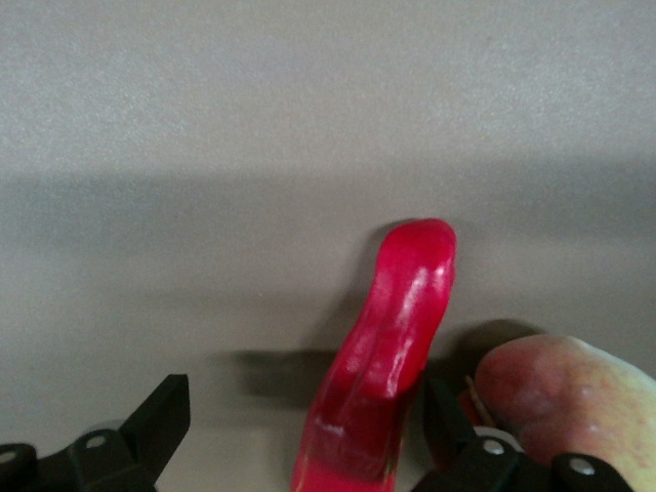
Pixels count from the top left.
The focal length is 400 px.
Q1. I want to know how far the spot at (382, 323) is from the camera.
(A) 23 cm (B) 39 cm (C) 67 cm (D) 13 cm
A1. (D)

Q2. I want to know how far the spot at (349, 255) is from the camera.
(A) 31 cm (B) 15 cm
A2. (B)

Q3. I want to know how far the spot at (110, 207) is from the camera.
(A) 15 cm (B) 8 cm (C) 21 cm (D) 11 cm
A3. (A)

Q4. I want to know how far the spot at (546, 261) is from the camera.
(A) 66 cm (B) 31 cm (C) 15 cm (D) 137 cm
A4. (C)

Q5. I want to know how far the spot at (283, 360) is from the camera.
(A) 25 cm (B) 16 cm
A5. (B)

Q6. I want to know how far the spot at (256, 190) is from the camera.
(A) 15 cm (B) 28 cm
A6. (A)

